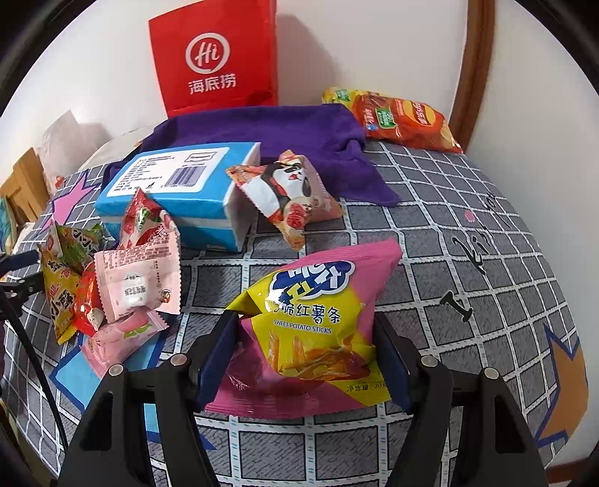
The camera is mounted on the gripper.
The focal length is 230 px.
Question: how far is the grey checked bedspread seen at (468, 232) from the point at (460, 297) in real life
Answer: 9 cm

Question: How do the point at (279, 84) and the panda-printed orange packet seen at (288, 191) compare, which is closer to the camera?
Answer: The panda-printed orange packet seen at (288, 191)

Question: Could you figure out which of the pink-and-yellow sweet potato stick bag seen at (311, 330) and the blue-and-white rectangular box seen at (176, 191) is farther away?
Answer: The blue-and-white rectangular box

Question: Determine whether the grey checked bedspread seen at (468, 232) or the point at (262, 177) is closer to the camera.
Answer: The point at (262, 177)

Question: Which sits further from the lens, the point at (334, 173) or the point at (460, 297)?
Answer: The point at (334, 173)

